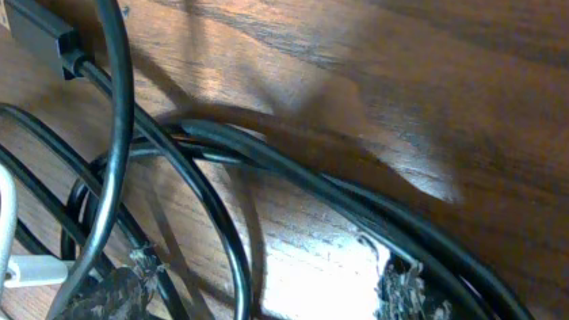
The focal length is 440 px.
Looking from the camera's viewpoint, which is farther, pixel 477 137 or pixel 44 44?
pixel 44 44

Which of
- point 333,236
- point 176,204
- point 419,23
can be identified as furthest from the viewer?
point 176,204

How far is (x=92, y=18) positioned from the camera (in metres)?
0.12

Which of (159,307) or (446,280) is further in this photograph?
(159,307)

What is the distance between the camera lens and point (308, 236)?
105 millimetres

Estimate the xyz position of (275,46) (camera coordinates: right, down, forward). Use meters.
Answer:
(-0.002, -0.024, 0.094)

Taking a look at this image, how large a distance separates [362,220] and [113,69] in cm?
6.2

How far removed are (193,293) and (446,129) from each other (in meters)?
0.09

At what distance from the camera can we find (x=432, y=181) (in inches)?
3.43

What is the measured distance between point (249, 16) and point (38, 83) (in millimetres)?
84

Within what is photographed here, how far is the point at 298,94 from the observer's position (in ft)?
0.31

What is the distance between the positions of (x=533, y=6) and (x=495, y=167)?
0.03 m

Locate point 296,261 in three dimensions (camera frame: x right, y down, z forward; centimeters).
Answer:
(0.3, 2.5, 10.8)

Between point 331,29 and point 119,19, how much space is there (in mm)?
45

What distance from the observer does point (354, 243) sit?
9.9 centimetres

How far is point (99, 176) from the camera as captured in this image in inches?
4.95

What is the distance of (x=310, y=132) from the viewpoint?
96mm

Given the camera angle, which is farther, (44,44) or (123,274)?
(44,44)

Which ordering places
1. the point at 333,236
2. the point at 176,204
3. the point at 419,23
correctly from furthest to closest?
the point at 176,204, the point at 333,236, the point at 419,23

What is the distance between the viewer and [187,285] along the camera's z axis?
13.0 centimetres

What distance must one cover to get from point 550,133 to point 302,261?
0.06 m

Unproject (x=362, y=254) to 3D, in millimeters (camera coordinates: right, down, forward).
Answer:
(17, 21, 99)

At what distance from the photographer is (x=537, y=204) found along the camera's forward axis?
8.0 cm
